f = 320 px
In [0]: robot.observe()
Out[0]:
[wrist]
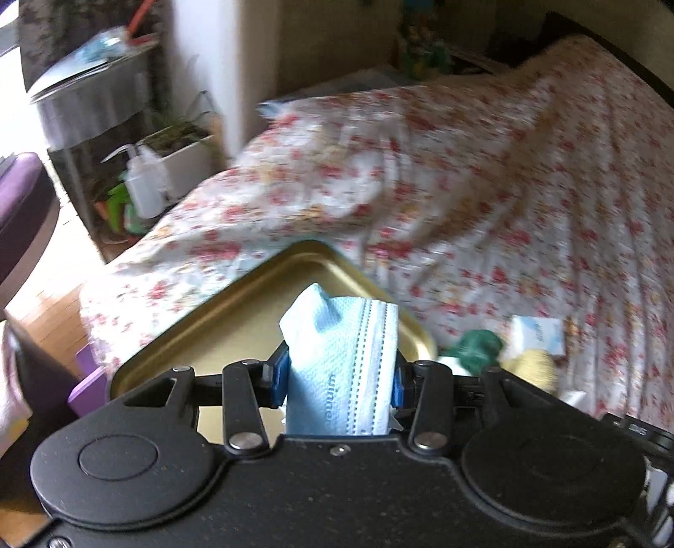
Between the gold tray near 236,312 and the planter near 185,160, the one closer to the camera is the gold tray.
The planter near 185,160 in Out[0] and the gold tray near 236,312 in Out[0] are 0.346 m apart.
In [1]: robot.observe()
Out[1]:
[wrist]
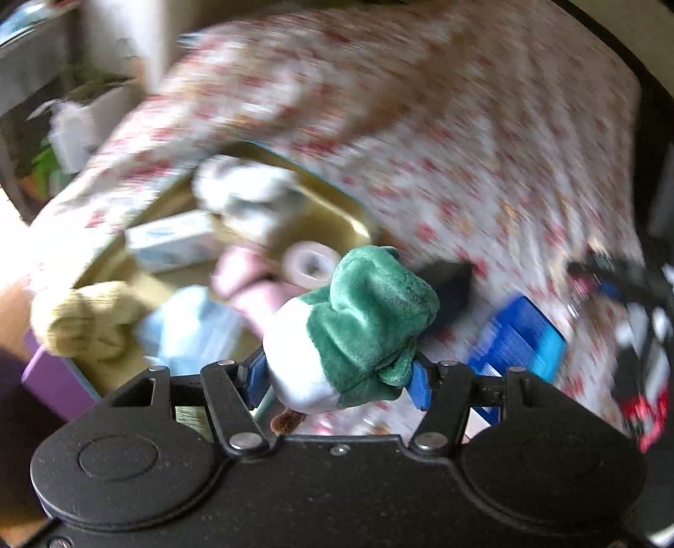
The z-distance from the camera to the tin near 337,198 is 0.319 m.
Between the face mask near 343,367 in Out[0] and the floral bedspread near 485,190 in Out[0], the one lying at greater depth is the floral bedspread.
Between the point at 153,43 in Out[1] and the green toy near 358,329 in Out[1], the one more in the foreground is the green toy near 358,329 in Out[1].
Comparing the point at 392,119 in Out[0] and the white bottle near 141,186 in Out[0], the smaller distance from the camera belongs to the point at 392,119 in Out[0].
